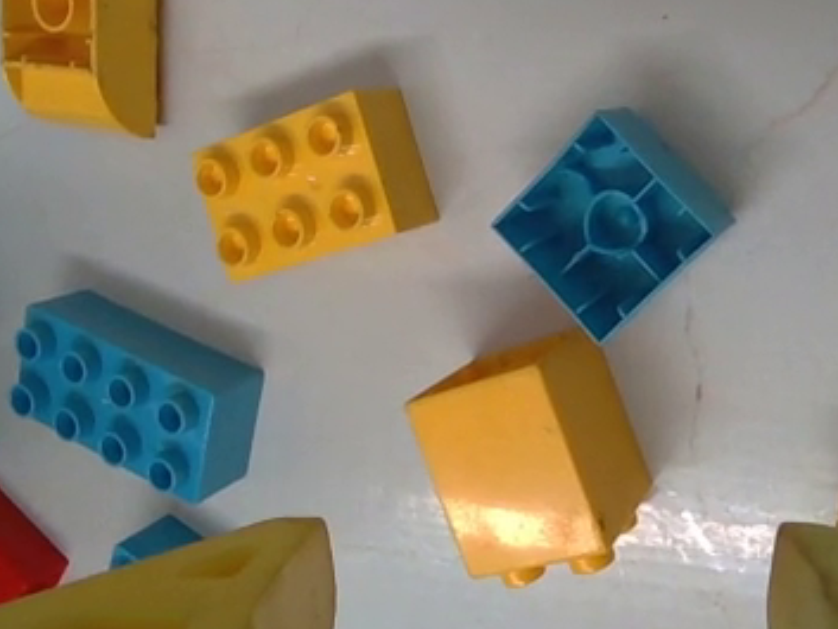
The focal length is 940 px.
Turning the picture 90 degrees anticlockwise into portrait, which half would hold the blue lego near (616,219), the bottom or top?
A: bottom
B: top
B
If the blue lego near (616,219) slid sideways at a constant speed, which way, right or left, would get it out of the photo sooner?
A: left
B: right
B
